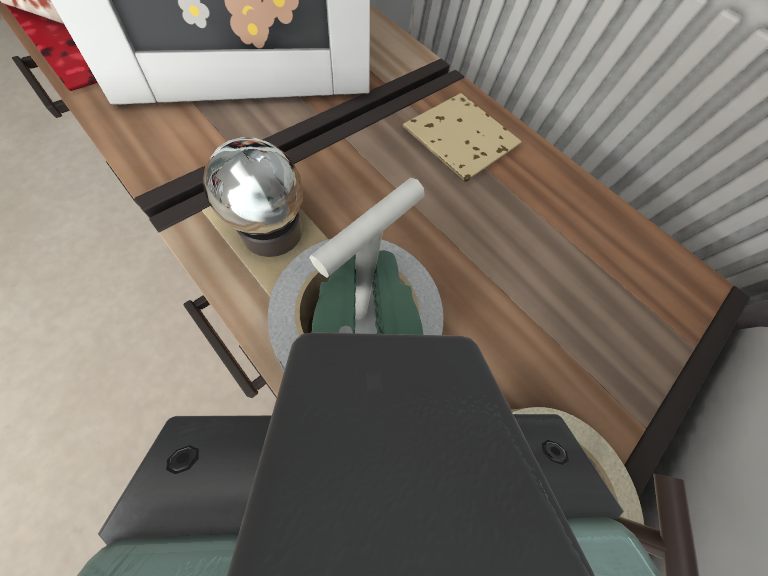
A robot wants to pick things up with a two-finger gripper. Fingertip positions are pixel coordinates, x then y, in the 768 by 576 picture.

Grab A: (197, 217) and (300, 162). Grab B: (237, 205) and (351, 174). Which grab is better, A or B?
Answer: A

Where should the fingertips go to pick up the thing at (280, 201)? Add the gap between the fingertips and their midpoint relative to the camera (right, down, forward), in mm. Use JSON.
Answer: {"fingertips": [[193, 210], [315, 179]], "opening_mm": 85, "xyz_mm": [-88, -66, 215]}

